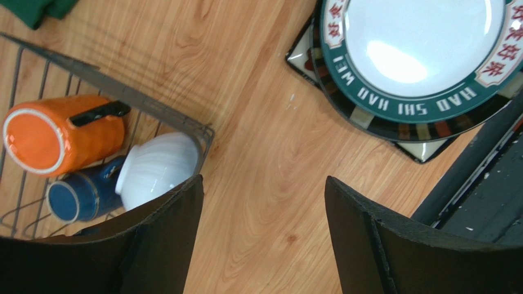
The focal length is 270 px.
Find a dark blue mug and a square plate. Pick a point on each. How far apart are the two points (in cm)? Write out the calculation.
Dark blue mug: pixel (80, 196), depth ≈ 29.6 cm
Square plate: pixel (423, 147), depth ≈ 30.4 cm
Gap in the image plane ≈ 39.6 cm
Depth gap = 30.4 − 29.6 = 0.8 cm
Distance = √(gap in the image plane² + depth gap²) = √(39.6² + 0.8²) = 39.6 cm
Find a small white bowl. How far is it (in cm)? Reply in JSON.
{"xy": [156, 168], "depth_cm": 26.0}
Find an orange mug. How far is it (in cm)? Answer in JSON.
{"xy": [55, 134], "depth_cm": 27.2}
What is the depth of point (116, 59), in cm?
35.7
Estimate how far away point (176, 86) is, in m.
0.353
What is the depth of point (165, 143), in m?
0.270
